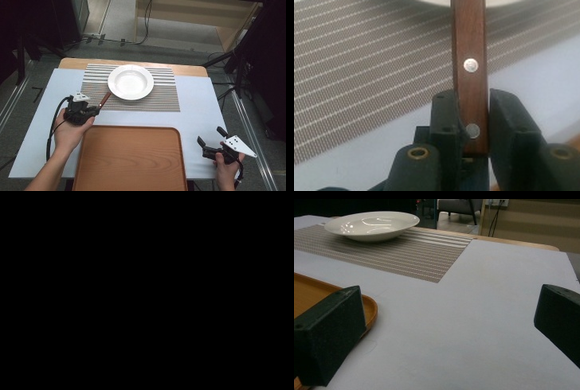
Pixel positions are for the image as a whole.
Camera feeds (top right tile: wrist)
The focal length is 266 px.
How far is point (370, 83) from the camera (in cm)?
21.3
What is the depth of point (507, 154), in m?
0.081
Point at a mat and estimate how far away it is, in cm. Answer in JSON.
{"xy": [339, 59], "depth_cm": 22.1}
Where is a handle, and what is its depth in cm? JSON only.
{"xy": [469, 54], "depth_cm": 10.3}
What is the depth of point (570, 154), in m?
0.074
